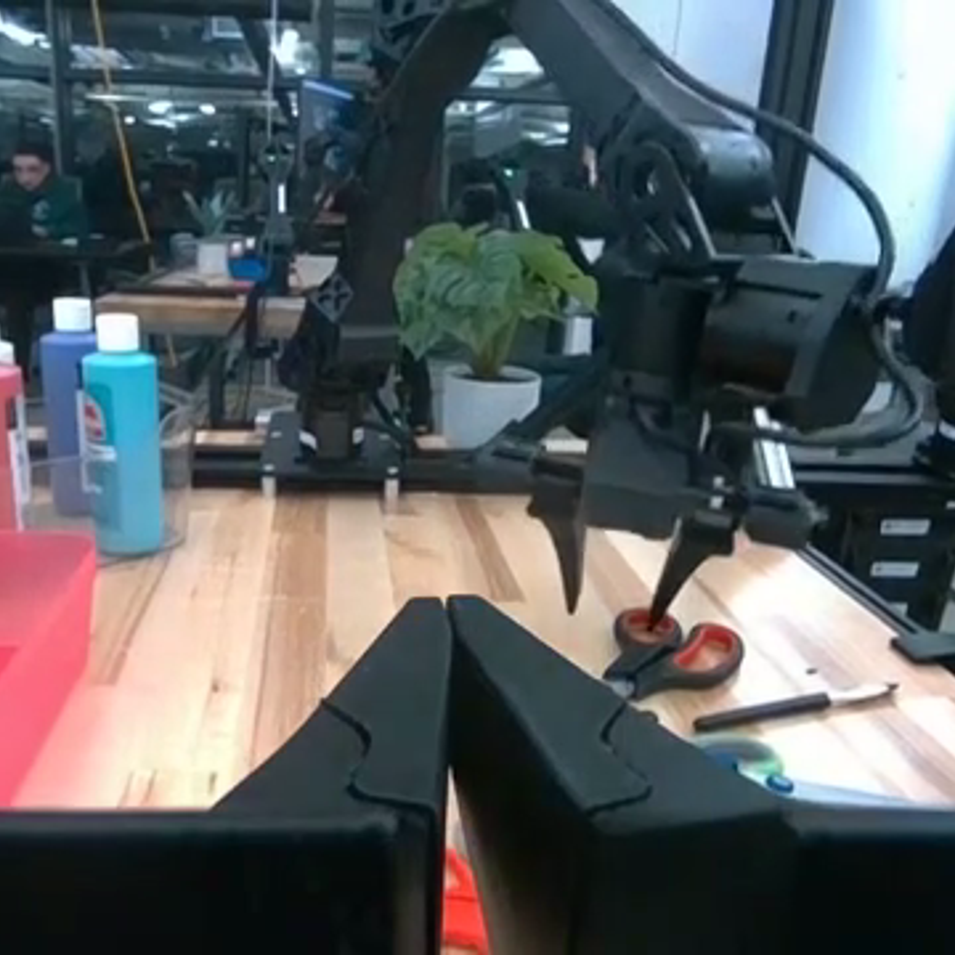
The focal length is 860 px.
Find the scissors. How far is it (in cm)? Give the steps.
Position in the image: (669, 659)
Edge pixels: (621, 652), (735, 672)
Size in the image = sqrt((735 - 621)^2 + (672 - 652)^2) = 116 px
True size ≈ 6.3 cm
Depth = focal length * true size / size in the image = 860 * 6.3 / 116 = 46.7 cm
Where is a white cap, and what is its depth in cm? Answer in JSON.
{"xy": [72, 309], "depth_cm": 65.2}
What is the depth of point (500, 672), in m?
0.083
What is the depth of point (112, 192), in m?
4.011
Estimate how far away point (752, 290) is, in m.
0.394
